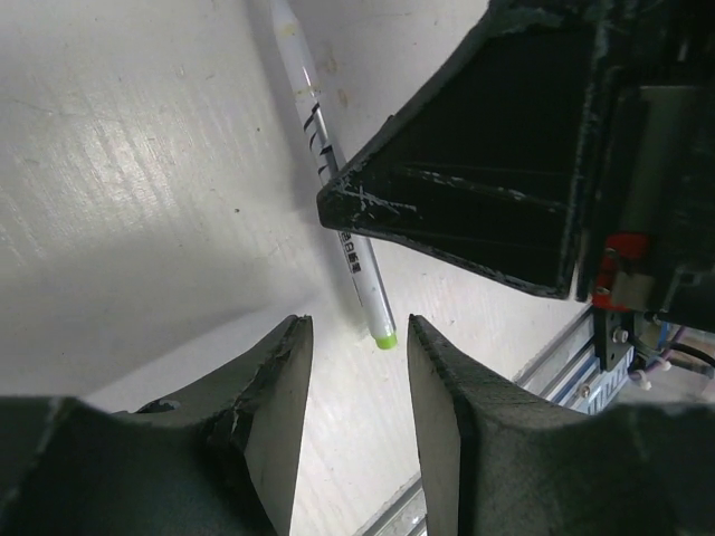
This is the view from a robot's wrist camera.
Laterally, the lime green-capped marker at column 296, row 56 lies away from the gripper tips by 21 mm left.
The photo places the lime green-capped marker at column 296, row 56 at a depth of 139 mm.
